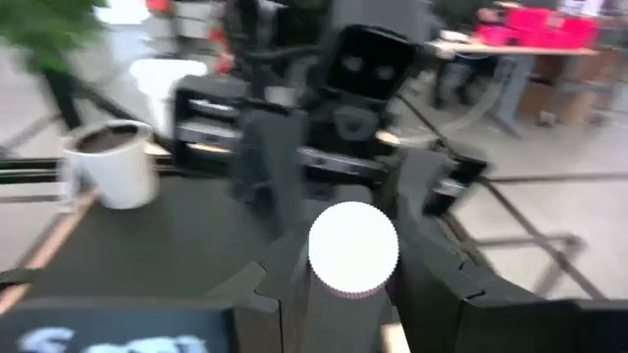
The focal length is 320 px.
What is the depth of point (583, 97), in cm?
291.7
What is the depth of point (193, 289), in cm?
47.5
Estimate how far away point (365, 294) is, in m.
0.092
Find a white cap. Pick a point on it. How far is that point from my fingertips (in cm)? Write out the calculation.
Where the fingertips would meet: at (345, 232), depth ≈ 10.9 cm
White cap: at (354, 243), depth ≈ 9.3 cm
Ahead = object depth - fingertip depth = 9.3 - 10.9 = -1.6 cm
Right of the fingertips ≈ 0.1 cm
Down from the fingertips ≈ 0.1 cm
Distance = sqrt(ahead^2 + right^2 + down^2) = sqrt((-1.6)^2 + 0.1^2 + 0.1^2) = 1.6 cm
